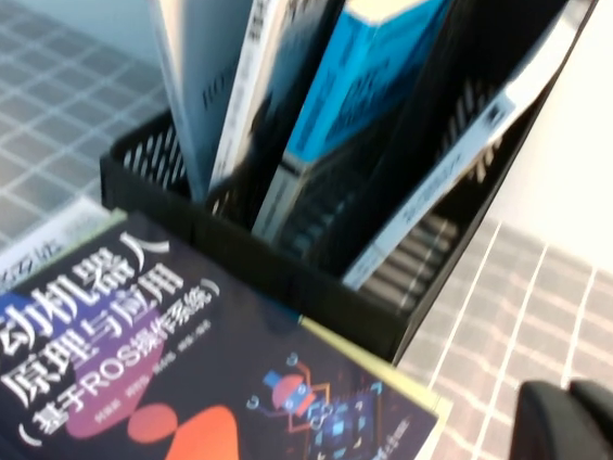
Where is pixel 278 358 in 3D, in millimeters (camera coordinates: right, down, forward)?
(-17, 77, 392)

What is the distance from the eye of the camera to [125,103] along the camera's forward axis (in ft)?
2.221

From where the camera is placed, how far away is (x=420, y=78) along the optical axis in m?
0.477

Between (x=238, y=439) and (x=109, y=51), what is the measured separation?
1.730ft

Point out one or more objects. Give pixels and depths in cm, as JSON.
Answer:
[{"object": "stand", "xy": [282, 276], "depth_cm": 44.4}]

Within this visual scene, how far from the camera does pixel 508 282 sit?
2.049 ft

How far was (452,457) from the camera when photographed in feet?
1.552

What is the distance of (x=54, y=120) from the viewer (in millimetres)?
633

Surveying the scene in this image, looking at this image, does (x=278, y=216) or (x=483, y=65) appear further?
(x=483, y=65)

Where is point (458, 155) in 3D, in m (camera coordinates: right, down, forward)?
(0.087, -0.043, 0.382)

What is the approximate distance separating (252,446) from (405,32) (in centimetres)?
28.3

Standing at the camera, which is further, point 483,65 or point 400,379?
point 483,65

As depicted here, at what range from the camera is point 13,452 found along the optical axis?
321 mm

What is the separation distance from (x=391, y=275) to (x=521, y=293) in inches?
4.99

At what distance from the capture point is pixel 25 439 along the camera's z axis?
0.325 m

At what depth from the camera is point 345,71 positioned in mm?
415

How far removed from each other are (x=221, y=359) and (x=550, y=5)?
383 millimetres

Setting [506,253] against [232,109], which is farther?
[506,253]
